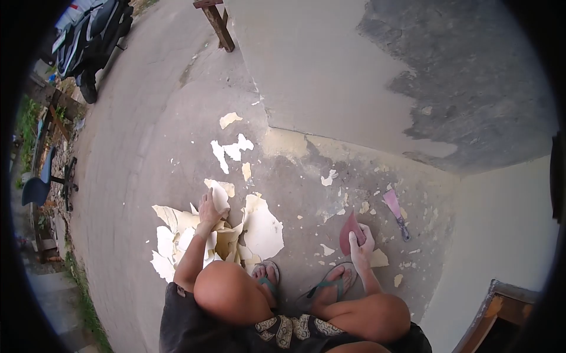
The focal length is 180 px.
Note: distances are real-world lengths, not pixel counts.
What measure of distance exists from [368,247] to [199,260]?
0.44 meters

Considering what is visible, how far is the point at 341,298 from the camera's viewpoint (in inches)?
19.75

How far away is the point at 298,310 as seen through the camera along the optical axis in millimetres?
527

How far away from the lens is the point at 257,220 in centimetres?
60.6

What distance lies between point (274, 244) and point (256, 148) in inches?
13.68

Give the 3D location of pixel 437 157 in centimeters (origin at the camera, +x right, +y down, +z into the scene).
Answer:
(50.6, -6.9, 45.5)

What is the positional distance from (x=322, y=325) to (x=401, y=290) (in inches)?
18.58

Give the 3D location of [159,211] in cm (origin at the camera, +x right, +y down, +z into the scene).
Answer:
(-56.2, 14.8, 63.9)

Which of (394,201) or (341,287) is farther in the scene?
(394,201)

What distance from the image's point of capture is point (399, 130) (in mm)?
410

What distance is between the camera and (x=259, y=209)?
60.8 centimetres

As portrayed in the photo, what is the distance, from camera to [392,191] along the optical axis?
0.56 metres

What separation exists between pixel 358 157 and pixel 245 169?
1.309 feet

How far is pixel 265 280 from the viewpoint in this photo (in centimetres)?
52.9

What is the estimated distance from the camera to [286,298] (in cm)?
54.1

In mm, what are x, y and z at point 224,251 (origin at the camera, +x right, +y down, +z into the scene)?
(-224, 259, 571)

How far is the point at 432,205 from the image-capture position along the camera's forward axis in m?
0.53

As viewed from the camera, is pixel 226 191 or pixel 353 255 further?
pixel 226 191

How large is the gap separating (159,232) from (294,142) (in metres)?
0.72

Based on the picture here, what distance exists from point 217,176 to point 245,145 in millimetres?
158

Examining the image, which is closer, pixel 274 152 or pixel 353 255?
pixel 353 255
